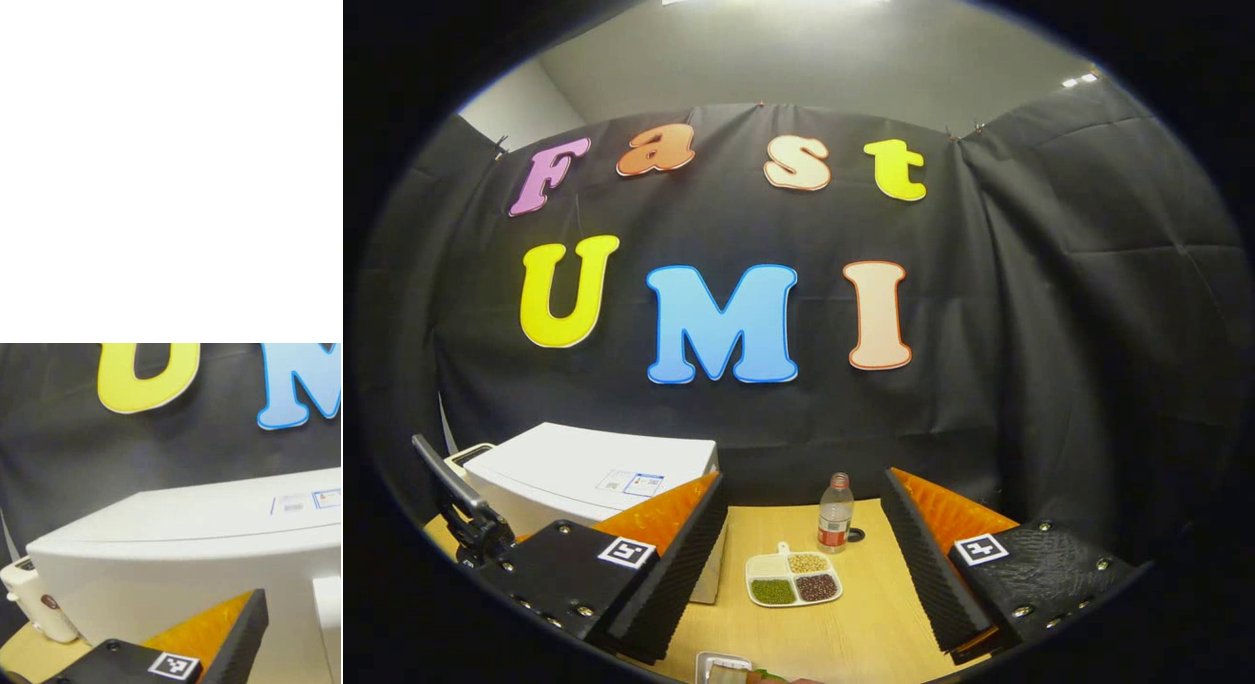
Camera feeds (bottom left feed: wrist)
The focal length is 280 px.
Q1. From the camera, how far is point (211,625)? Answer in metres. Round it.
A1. 0.12 metres

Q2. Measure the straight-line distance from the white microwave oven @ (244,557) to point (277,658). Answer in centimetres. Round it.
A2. 13 centimetres

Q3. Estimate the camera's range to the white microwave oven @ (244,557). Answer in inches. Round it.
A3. 7 inches

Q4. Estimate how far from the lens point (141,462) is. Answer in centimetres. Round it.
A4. 66 centimetres

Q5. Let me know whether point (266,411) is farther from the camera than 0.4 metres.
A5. yes

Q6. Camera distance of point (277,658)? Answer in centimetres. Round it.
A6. 22 centimetres

